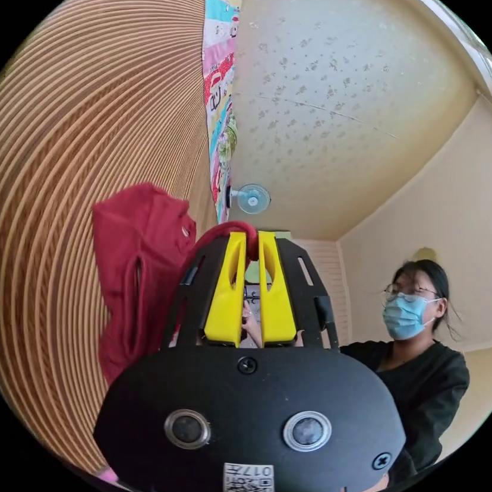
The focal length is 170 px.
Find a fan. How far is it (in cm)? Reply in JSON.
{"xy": [251, 198], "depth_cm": 198.9}
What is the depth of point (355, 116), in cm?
123.5
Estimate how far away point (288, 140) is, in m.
1.579
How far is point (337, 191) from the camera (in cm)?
233.4
